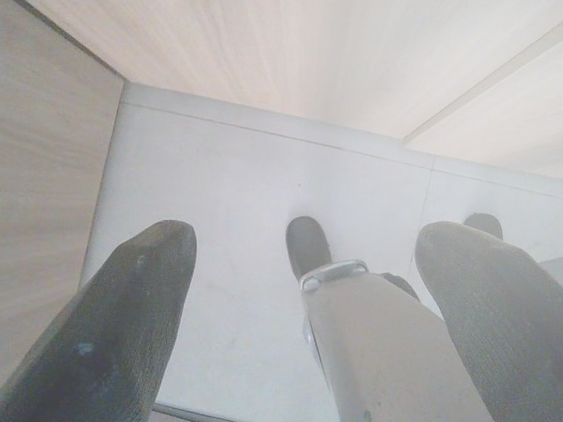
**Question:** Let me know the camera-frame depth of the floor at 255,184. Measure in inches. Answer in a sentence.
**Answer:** As far as I can tell, the floor at 255,184 is 25.3 inches from the camera.

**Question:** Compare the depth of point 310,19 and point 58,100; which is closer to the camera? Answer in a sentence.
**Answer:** In the depth comparison of point 310,19 and point 58,100, the closer one is point 310,19.

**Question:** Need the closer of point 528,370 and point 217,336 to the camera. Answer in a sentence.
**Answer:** Of point 528,370 and point 217,336, the one in front from the camera's view is point 528,370.

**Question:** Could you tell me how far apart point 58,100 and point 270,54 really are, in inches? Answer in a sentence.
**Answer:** The straight-line distance between point 58,100 and point 270,54 is 12.2 inches.

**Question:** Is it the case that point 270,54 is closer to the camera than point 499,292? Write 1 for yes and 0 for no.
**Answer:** 0

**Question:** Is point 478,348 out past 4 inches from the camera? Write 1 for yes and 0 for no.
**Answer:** 0

